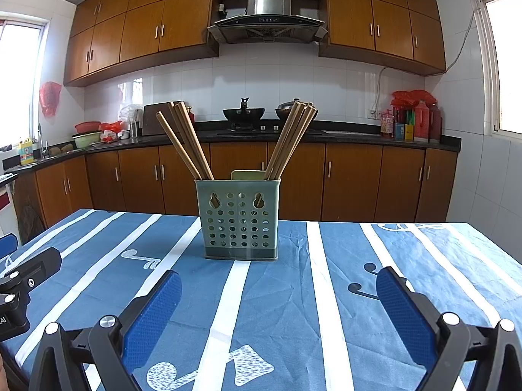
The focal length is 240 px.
**Question:** How wide should I open the fingers to get around the perforated green holder (m)?
**Answer:** 0.128 metres

**Question:** Can you tell me which is farther away, the perforated green holder or the striped cloth?
**Answer:** the perforated green holder

**Question:** Depth of the chopstick located at (183, 154) from the viewer (m)?
**Answer:** 0.324 metres

